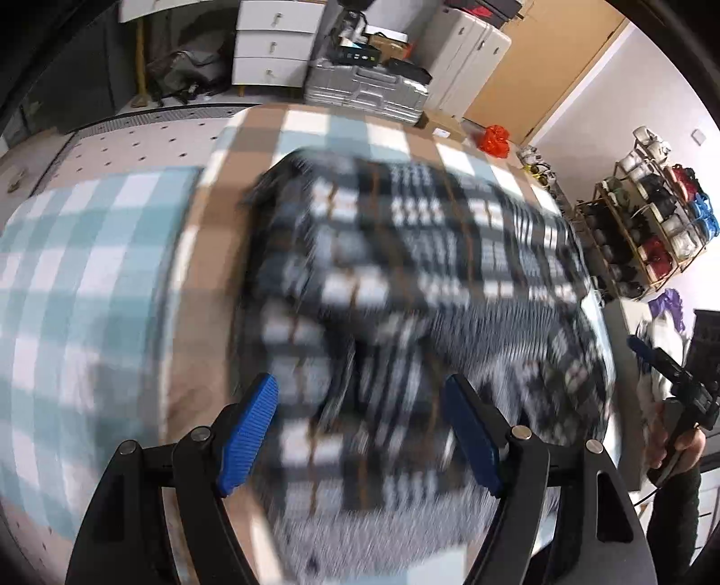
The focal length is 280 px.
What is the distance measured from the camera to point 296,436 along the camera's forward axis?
141 mm

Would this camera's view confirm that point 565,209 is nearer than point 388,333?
No

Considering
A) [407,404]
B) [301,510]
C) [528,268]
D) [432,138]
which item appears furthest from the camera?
[432,138]

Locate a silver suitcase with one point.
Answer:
(364,92)

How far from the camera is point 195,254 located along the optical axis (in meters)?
0.173

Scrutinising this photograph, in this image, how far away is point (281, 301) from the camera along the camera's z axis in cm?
17.0

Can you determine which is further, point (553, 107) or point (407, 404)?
point (553, 107)

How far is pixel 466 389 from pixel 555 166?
2.086 metres

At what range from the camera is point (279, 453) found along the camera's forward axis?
0.436ft

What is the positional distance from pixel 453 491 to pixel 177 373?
199 millimetres

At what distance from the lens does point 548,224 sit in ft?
0.869

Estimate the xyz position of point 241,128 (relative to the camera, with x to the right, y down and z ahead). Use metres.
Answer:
(-0.128, -0.195, 0.238)

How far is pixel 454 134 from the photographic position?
0.964 metres

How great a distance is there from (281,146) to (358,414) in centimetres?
25.2

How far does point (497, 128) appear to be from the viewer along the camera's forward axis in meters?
1.231

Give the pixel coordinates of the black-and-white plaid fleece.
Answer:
(428, 269)

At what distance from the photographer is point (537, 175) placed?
121.7 centimetres

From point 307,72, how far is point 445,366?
112.8 cm

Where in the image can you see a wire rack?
[652,211]

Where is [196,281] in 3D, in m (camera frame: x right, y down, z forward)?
(-0.111, -0.017, 0.166)

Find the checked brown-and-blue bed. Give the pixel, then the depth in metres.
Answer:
(341, 131), 0.282 metres
